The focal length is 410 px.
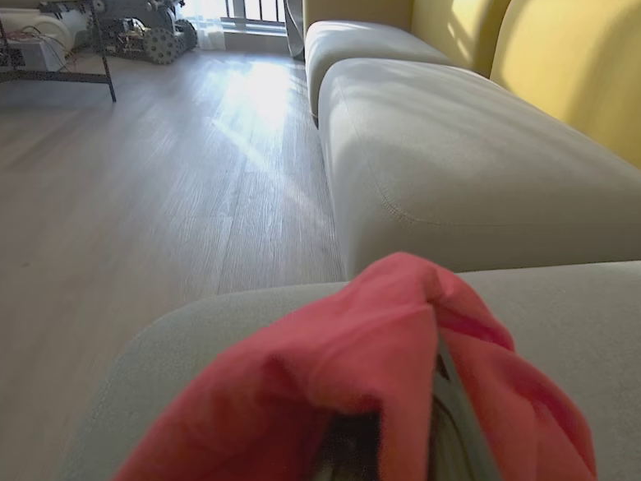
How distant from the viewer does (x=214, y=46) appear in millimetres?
3360

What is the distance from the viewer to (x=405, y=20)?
95.51 inches

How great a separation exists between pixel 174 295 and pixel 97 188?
0.607 meters

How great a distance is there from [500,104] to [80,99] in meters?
1.955

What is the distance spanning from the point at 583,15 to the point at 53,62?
2626mm

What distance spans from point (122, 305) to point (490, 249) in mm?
727

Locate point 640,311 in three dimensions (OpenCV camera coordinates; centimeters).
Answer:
(28.7, 6.4, 32.0)

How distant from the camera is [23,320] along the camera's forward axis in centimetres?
86.4

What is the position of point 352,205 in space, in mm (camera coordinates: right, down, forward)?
(52, -55, 664)

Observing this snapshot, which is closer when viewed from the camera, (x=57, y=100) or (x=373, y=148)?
(x=373, y=148)

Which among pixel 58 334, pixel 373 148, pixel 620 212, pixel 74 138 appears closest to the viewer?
pixel 620 212

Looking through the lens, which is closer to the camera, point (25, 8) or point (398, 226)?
point (398, 226)

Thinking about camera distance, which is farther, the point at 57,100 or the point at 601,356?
the point at 57,100

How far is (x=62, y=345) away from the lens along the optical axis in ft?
2.644

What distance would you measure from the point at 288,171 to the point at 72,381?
90.7cm

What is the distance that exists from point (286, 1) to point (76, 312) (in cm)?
295.4

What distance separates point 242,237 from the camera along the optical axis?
3.621ft

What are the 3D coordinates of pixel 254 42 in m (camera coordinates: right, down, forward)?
(-0.496, -1.537, 3.372)

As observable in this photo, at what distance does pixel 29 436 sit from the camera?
655mm

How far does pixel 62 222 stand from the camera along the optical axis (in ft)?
3.855

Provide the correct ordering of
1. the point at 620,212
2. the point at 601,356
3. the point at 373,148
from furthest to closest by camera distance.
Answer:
the point at 373,148 > the point at 620,212 > the point at 601,356

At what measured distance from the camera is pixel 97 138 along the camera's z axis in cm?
169.5

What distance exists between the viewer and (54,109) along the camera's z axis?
1972 mm
